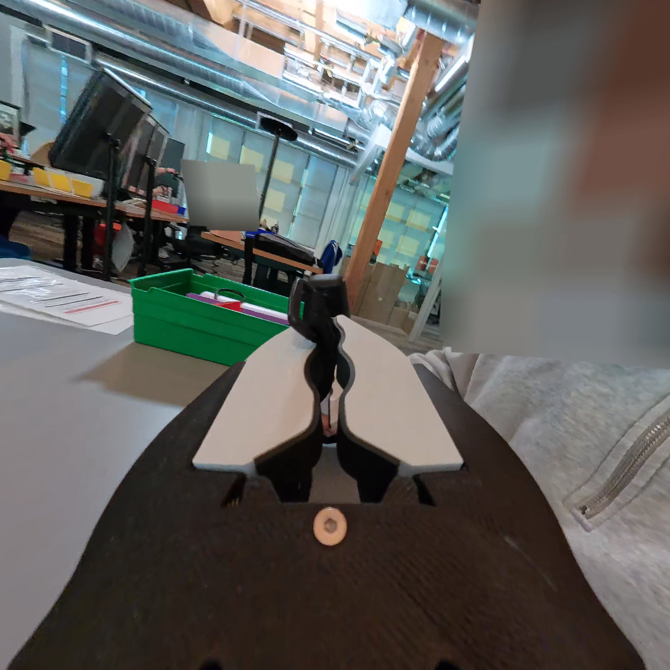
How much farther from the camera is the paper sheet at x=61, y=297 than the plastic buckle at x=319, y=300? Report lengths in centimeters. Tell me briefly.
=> I'd say 42.0 centimeters.
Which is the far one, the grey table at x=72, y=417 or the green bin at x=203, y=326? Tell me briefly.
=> Looks like the green bin.
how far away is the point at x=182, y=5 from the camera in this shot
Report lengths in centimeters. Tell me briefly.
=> I'd estimate 396.9 centimeters.
